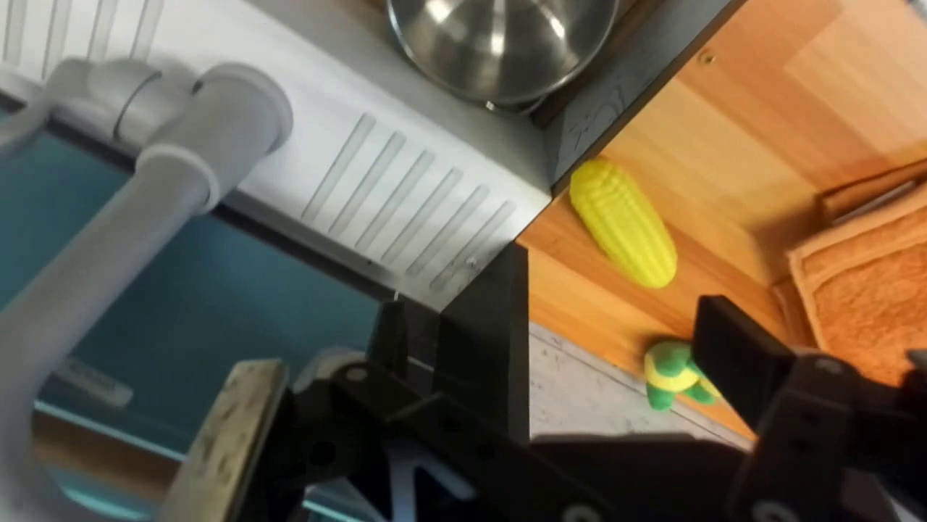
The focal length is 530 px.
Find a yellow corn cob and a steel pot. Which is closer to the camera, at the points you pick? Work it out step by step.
Yellow corn cob: pixel (623, 222), depth ≈ 26.8 cm
Steel pot: pixel (508, 46), depth ≈ 30.4 cm
Comparison: 26.8 < 30.4
Answer: yellow corn cob
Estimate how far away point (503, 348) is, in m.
0.265
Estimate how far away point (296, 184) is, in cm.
30.4
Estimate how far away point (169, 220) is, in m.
0.195
